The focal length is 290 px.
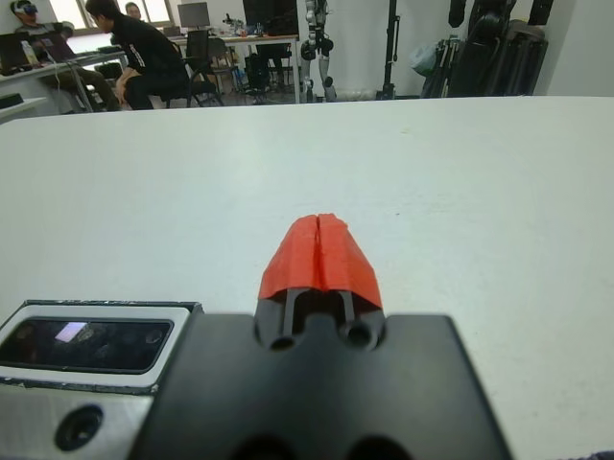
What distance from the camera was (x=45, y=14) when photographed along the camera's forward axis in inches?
93.52

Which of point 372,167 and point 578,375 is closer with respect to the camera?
point 578,375

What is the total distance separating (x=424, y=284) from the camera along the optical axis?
0.589 ft

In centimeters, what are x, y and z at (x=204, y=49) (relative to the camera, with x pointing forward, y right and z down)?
(249.9, -98.0, -174.9)

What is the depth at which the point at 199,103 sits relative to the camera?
2.641 metres

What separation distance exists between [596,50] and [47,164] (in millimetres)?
2455

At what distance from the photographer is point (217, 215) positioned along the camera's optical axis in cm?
26.2

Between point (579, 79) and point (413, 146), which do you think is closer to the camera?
point (413, 146)

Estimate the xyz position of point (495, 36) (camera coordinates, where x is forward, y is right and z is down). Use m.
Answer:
(1.406, 0.896, -1.057)

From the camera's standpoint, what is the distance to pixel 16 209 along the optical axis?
0.298 metres

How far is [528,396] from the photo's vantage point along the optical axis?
0.403ft

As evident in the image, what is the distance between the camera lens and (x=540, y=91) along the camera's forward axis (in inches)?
76.46

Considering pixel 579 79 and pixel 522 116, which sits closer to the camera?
pixel 522 116

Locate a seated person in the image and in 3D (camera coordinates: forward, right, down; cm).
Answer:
[144,54], at (209.6, -127.5, -144.0)

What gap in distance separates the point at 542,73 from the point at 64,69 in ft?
12.146

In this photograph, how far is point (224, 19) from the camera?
3056mm

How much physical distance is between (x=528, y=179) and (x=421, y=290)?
0.655 feet

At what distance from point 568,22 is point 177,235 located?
2.532 metres
